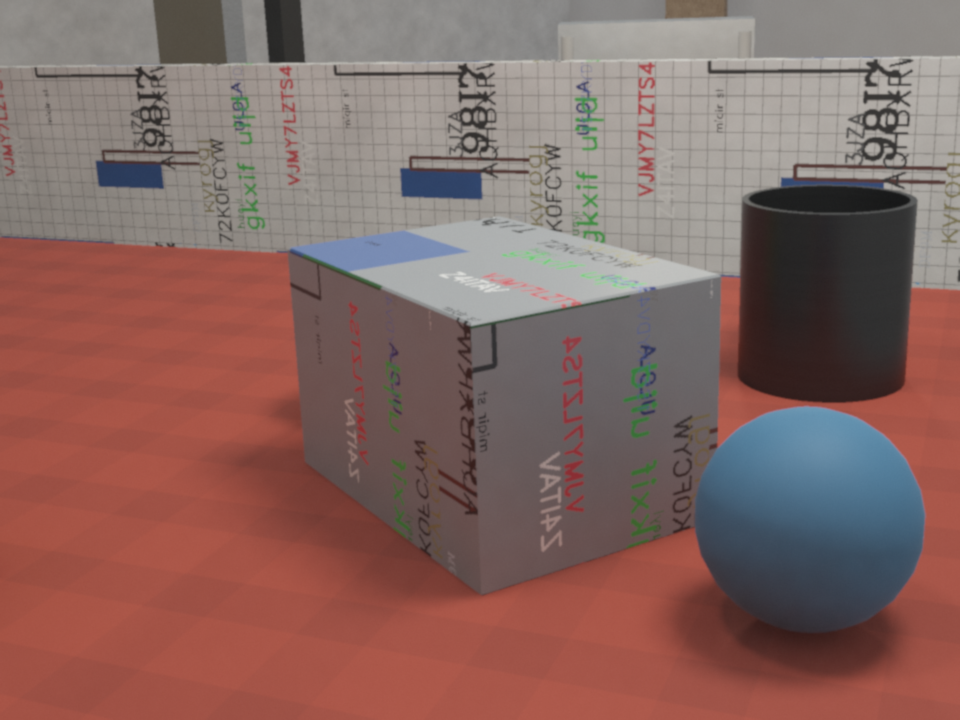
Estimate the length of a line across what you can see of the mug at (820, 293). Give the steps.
Physical span ≈ 7.6 cm
Edge pixels: (740, 290), (910, 297)
Span in the image = √((910 − 740)² + (297 − 290)²) = 170 px
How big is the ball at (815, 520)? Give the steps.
Physical span ≈ 6.4 cm
Edge pixels: (695, 520), (924, 520)
Span in the image = 924 − 695 = 229 px
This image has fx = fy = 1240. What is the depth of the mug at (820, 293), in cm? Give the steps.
Depth = focal length × physical span ÷ span in the image = 1240 × 7.6 ÷ 170 = 55.4 cm
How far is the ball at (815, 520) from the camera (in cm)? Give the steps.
Depth = focal length × physical span ÷ span in the image = 1240 × 6.4 ÷ 229 = 34.7 cm
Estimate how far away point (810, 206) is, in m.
0.615
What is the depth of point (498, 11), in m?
4.113
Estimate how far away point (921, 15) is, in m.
3.190
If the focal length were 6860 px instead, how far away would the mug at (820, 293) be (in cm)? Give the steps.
Depth = focal length × physical span ÷ span in the image = 6860 × 7.6 ÷ 170 = 306.7 cm
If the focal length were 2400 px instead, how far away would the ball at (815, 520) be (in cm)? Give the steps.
Depth = focal length × physical span ÷ span in the image = 2400 × 6.4 ÷ 229 = 67.1 cm
